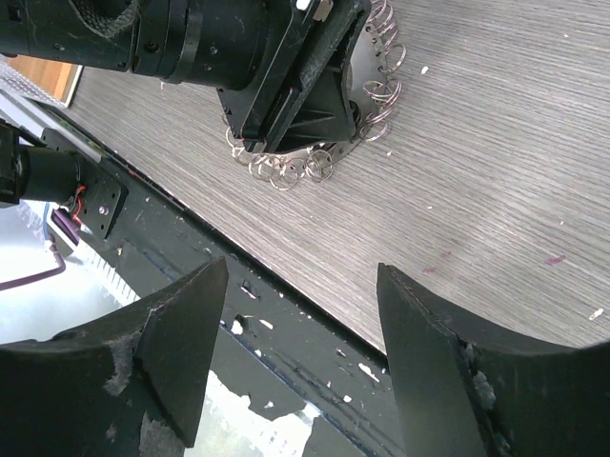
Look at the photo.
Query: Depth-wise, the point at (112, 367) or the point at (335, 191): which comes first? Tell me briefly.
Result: the point at (112, 367)
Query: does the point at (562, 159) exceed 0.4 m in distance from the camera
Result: no
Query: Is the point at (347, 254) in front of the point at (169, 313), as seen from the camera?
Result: no
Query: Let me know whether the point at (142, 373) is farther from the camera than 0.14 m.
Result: no
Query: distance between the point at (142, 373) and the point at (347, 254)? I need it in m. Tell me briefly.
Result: Around 0.217 m, point to point.
